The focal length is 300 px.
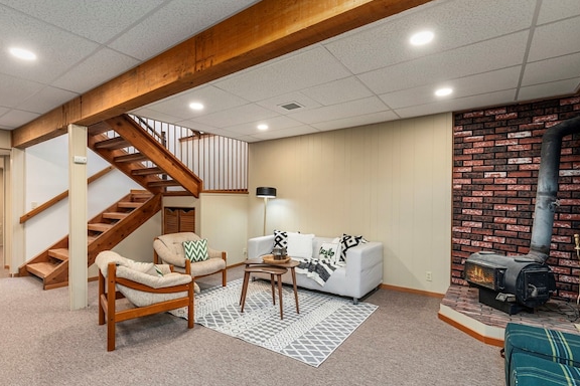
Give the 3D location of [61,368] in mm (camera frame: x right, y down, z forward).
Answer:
(-1817, 1400, 2292)

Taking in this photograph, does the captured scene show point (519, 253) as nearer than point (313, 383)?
No

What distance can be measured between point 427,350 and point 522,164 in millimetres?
2572

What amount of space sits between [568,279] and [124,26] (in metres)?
4.98

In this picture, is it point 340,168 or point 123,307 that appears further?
point 340,168

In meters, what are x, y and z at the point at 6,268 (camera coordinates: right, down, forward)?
(-5.33, 1.43, 5.41)

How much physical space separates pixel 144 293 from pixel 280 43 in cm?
249

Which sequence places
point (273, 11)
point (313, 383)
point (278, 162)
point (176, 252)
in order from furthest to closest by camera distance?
1. point (278, 162)
2. point (176, 252)
3. point (313, 383)
4. point (273, 11)

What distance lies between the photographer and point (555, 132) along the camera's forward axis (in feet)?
10.7

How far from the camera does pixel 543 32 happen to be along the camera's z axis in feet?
7.11

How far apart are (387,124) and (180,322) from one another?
12.7 feet

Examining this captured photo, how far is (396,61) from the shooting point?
8.47 ft

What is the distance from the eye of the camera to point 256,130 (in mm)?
5024

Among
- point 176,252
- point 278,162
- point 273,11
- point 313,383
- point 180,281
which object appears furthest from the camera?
point 278,162

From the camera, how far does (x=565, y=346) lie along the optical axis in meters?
1.96

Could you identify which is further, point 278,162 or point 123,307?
point 278,162

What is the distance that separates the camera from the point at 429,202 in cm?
425

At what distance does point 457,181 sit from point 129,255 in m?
5.61

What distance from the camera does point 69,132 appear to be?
361cm

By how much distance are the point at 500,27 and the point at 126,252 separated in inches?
236

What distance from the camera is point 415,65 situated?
2.66 m

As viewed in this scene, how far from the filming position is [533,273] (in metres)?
2.99

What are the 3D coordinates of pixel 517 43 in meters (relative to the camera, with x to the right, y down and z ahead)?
(1.69, -1.12, 2.32)
